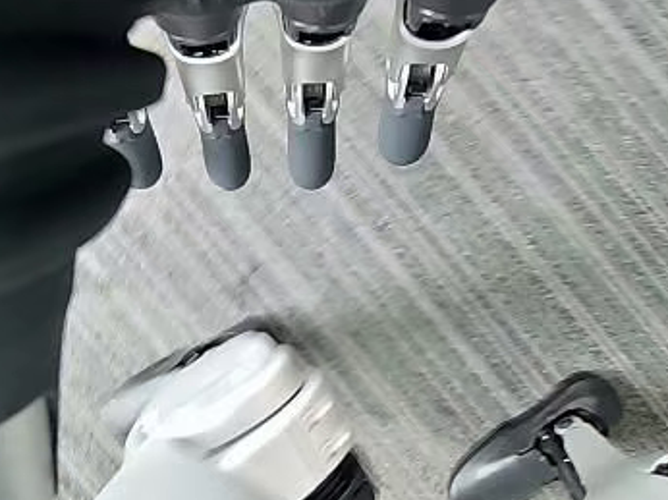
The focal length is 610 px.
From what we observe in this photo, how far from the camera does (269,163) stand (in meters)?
0.65

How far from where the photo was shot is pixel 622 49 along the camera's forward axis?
636mm

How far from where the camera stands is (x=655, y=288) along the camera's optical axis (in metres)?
0.65

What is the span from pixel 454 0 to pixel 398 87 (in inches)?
1.72

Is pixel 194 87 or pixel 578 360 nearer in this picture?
pixel 194 87

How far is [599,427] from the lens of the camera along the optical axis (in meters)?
0.62

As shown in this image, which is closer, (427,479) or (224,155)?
(224,155)

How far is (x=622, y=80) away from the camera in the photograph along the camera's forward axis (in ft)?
2.09

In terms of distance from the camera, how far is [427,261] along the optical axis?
652 mm

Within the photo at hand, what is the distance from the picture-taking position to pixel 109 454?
2.243 feet

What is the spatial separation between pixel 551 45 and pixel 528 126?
82mm

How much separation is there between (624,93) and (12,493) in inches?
26.77

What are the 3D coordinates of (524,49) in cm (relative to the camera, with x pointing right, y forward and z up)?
(18.8, 63.7, 20.1)

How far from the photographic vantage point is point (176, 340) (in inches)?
26.39

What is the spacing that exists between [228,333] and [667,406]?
1.482 feet

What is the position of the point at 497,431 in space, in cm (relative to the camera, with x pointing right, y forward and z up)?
(16.3, 64.6, -18.5)

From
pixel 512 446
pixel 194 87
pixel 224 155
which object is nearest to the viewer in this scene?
pixel 194 87

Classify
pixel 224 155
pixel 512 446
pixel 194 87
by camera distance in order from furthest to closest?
1. pixel 512 446
2. pixel 224 155
3. pixel 194 87

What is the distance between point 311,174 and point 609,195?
0.52 metres

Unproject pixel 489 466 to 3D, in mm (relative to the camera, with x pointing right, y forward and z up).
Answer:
(150, 624, -213)

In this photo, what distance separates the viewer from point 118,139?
134mm

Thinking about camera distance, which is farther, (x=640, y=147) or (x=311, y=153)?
(x=640, y=147)

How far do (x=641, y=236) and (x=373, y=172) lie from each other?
0.27 m
